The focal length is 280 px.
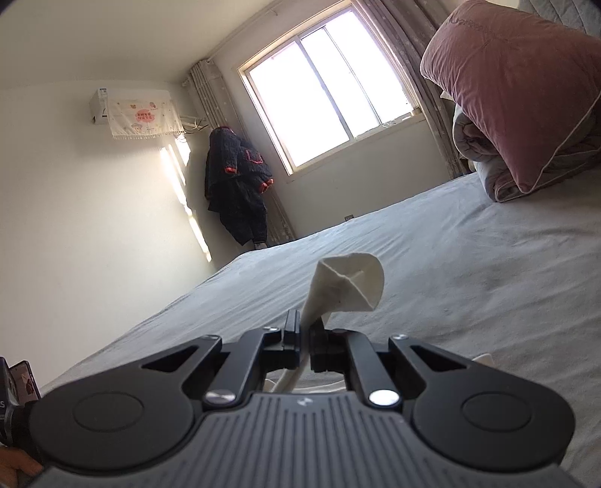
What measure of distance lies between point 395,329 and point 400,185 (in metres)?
2.168

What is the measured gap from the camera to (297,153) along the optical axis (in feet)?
8.952

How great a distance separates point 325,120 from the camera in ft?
8.168

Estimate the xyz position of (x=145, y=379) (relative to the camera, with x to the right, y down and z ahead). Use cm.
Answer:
(-4.0, 3.3, 5.7)

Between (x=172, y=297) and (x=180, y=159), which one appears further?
(x=180, y=159)

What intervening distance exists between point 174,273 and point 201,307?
4.305 ft

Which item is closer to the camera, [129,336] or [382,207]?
[129,336]

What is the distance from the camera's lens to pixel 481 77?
436 mm

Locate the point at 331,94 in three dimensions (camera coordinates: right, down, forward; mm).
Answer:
(279, -1483, 2373)

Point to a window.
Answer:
(331, 86)

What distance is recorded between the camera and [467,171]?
1789mm

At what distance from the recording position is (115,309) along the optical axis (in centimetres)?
161.4

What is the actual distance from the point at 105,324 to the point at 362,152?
2464 millimetres

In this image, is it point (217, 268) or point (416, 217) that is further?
point (217, 268)

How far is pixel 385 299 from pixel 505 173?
49.8 centimetres

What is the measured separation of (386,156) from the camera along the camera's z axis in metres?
2.243

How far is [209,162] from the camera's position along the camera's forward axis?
2570mm

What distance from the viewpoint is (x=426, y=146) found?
80.80 inches
